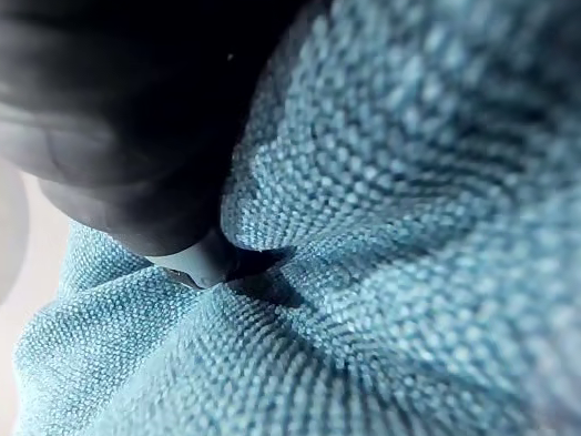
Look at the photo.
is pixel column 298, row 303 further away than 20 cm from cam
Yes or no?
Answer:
No
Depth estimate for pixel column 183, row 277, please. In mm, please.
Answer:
Pixel column 183, row 277 sits about 89 mm away.
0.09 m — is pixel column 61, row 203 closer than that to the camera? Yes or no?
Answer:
Yes
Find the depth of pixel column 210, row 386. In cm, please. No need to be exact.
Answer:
Close to 6 cm.
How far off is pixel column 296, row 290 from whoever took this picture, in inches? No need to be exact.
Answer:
Pixel column 296, row 290 sits about 3 in away.
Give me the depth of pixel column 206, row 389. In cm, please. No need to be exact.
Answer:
I'd say 6 cm.
